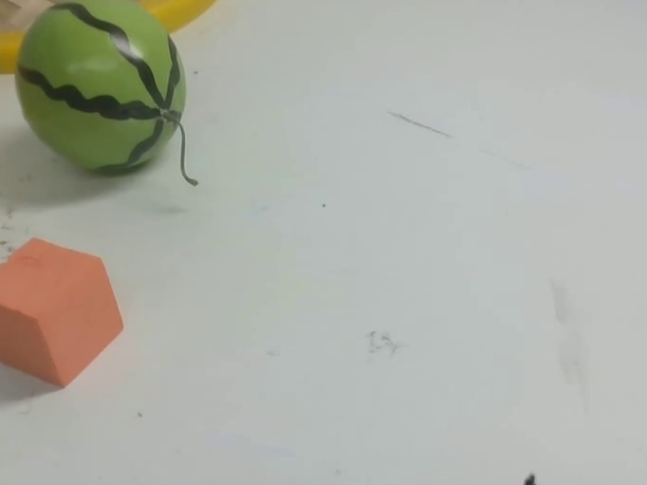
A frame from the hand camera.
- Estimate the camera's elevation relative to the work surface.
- 21.2 cm
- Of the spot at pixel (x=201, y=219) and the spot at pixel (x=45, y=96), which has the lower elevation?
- The spot at pixel (x=201, y=219)
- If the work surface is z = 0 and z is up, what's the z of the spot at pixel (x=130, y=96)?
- 4.5 cm
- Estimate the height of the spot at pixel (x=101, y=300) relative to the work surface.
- 1.9 cm
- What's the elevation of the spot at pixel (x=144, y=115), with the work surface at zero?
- 3.5 cm
